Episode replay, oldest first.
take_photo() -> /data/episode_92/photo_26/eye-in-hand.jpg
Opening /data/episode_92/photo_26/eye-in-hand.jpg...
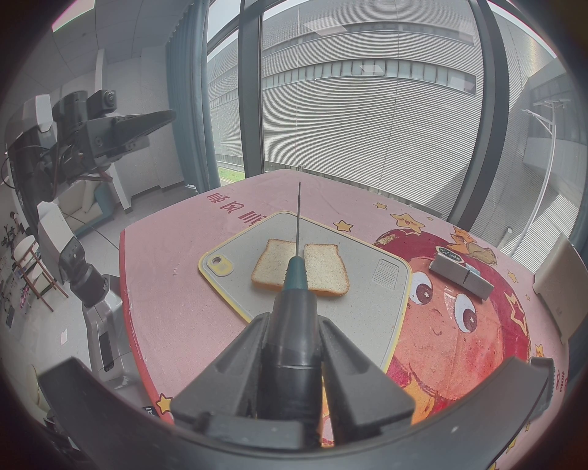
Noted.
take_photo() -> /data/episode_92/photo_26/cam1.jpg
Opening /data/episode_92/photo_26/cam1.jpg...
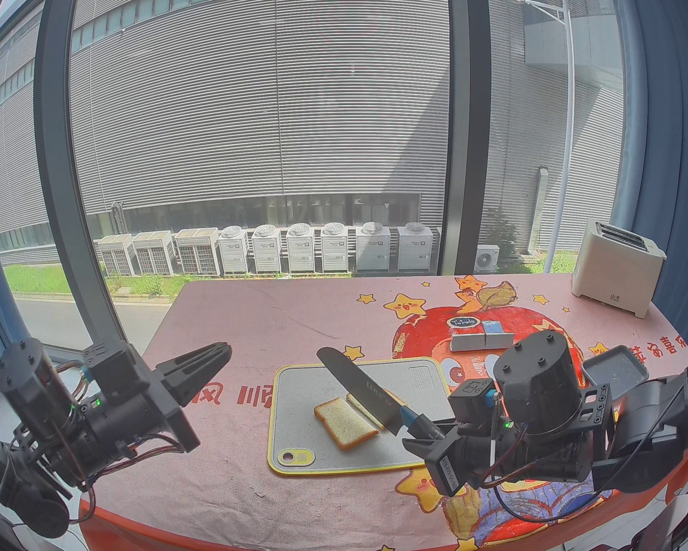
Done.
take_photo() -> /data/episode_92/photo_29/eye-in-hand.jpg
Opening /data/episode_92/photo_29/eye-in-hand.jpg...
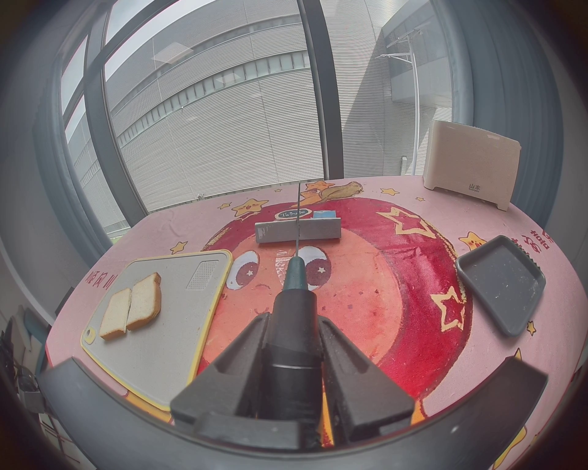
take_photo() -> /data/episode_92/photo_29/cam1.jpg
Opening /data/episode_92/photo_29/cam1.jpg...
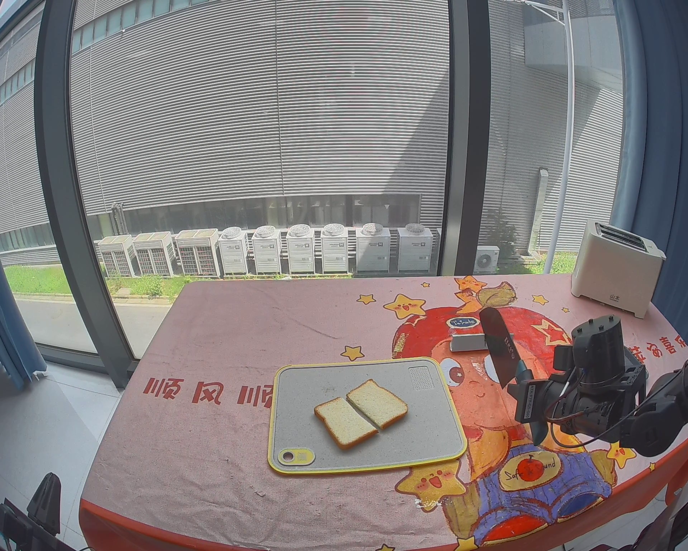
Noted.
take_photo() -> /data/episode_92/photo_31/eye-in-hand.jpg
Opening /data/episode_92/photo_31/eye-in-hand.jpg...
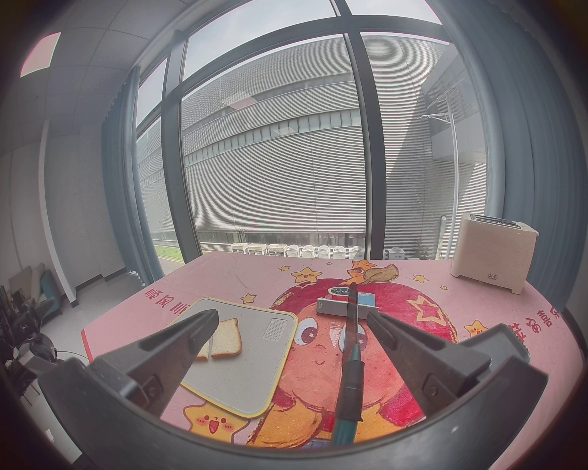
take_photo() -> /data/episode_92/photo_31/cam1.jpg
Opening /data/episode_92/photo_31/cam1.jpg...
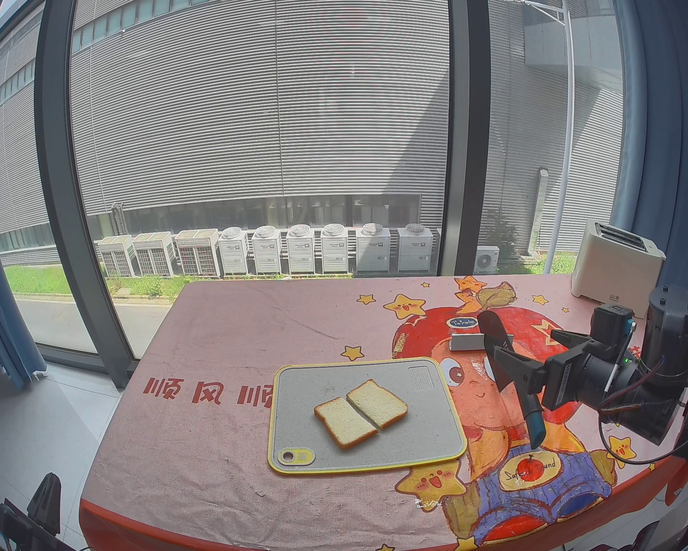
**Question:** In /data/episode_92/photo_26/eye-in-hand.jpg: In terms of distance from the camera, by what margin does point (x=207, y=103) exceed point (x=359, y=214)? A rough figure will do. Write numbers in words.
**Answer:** eight hundred sixty-eight millimetres

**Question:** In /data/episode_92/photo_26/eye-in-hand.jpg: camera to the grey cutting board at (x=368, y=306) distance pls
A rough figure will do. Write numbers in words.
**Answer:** one hundred fifty-seven millimetres

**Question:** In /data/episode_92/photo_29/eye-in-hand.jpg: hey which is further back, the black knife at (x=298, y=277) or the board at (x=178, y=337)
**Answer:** the board

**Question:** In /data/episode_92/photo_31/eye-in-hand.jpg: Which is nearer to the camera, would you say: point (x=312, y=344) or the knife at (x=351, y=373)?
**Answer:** the knife at (x=351, y=373)

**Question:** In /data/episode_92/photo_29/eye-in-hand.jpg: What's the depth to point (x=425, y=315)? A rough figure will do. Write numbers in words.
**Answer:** one hundred three millimetres

